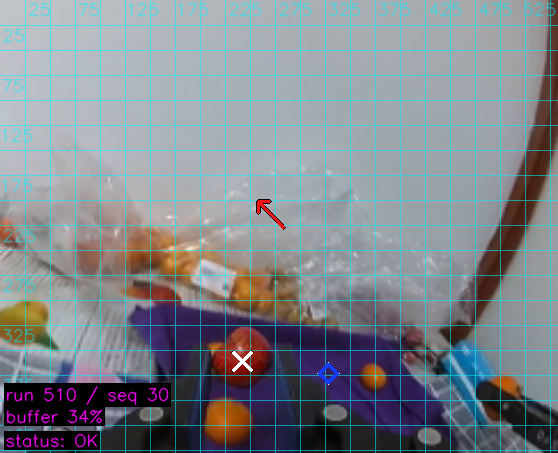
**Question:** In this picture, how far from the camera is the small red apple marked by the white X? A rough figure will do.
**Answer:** 11 centimetres or so.

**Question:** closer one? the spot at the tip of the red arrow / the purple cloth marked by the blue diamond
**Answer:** The purple cloth marked by the blue diamond is in front.

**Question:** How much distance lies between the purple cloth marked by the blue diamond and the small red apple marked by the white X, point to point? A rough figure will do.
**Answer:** Close to 29 centimetres.

